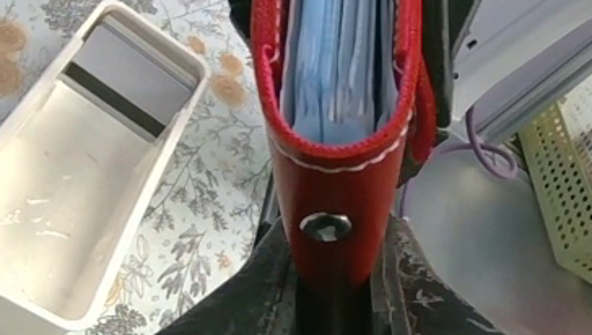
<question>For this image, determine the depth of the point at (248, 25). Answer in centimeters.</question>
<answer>21.1</answer>
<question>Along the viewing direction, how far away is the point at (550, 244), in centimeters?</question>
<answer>89.4</answer>
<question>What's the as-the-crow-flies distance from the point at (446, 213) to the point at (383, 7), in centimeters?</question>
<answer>70.5</answer>
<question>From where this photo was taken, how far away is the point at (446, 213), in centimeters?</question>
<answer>77.9</answer>
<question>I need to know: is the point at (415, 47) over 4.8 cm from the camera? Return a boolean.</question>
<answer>True</answer>
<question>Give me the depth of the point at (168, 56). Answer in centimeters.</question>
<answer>56.2</answer>
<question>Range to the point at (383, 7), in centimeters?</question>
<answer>9.7</answer>
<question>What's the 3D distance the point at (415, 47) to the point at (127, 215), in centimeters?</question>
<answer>37.5</answer>
